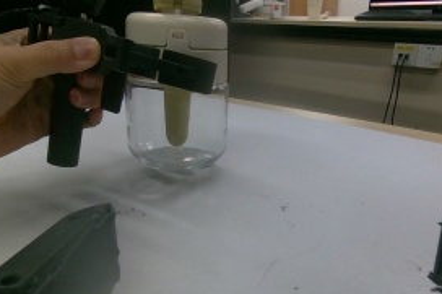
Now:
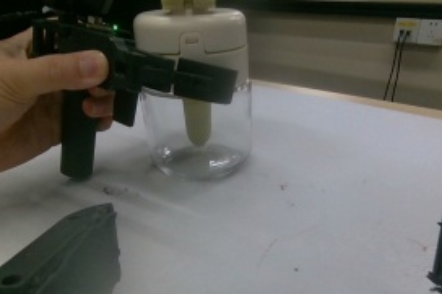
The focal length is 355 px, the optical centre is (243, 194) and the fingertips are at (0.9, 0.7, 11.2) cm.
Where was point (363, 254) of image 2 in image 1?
[360, 274]
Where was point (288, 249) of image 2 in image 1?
[288, 269]
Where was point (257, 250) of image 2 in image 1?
[258, 270]
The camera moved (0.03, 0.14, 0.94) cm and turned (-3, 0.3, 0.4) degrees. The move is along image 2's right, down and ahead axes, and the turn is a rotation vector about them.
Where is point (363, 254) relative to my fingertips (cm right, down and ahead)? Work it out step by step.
In image 1: (360, 274)
Lens distortion: small
Without the rotation = (360, 274) rotated by (3, -0.3, -0.4) degrees = (357, 254)
Disparity in x = 357 − 363 = -6 px, too small to triangulate
Depth ≈ 19.8 cm
Right of the camera = (x − centre x) × depth ÷ focal length = (363 − 243) × 19.8 ÷ 355 = 6.7 cm
Down from the camera = (y − centre y) × depth ÷ focal length = (254 − 194) × 19.8 ÷ 355 = 3.3 cm
Offset = (right, down, depth) − fingertips = (6.7, 3.3, 19.8) − (0.9, 0.7, 11.2) = (5.8, 2.6, 8.6) cm
Between the fingers? no
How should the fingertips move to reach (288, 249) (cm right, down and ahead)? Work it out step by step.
In image 1: (288, 269)
Lens distortion: small
Without the rotation = (288, 269) rotated by (3, -0.3, -0.4) degrees = (286, 249)
Disparity in x = 286 − 288 = -2 px, too small to triangulate
Depth ≈ 20.3 cm
Right of the camera = (x − centre x) × depth ÷ focal length = (288 − 243) × 20.3 ÷ 355 = 2.6 cm
Down from the camera = (y − centre y) × depth ÷ focal length = (249 − 194) × 20.3 ÷ 355 = 3.1 cm
Offset = (right, down, depth) − fingertips = (2.6, 3.1, 20.3) − (0.9, 0.7, 11.2) = (1.7, 2.4, 9.1) cm
Between the fingers? no
